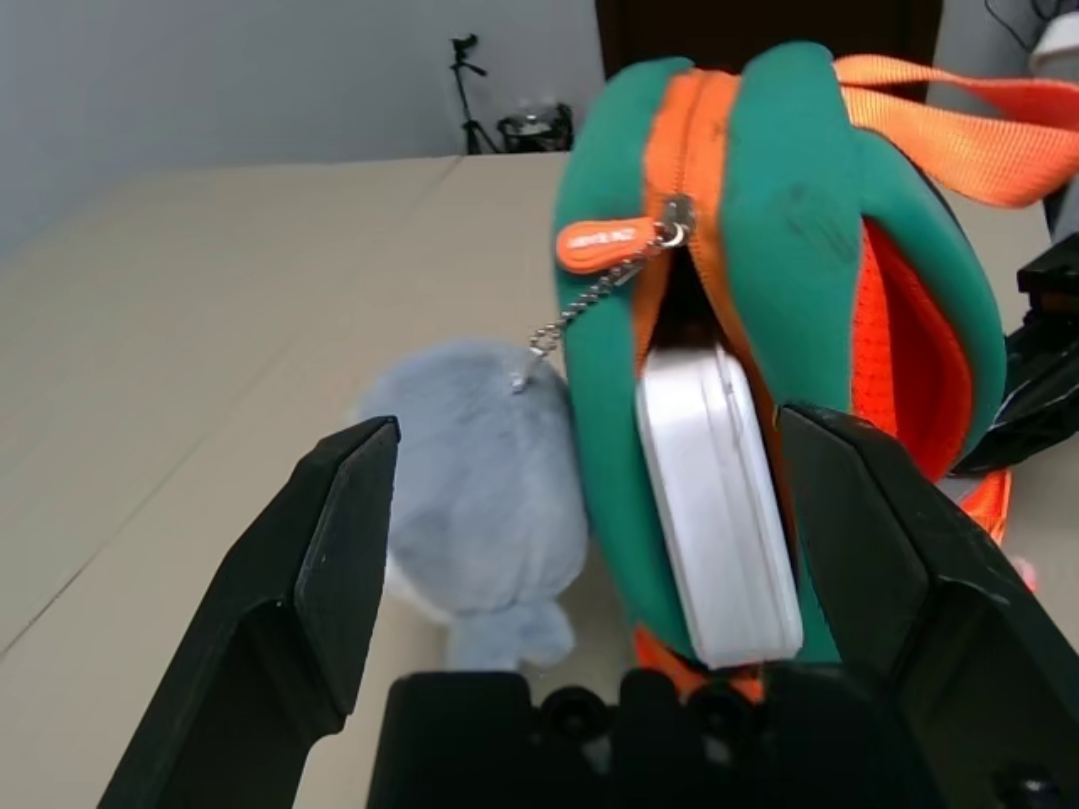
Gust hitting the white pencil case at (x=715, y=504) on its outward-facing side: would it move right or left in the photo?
Left.
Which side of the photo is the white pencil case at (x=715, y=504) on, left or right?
Right.
